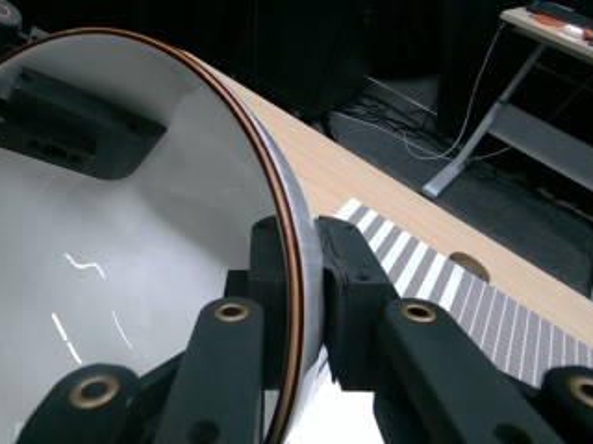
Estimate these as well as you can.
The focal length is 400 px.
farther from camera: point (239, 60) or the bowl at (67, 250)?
point (239, 60)
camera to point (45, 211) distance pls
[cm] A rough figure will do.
13
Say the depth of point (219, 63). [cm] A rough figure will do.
170
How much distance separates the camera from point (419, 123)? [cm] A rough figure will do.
232
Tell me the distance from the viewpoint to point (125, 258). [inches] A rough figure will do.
5
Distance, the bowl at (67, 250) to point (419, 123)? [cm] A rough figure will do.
238
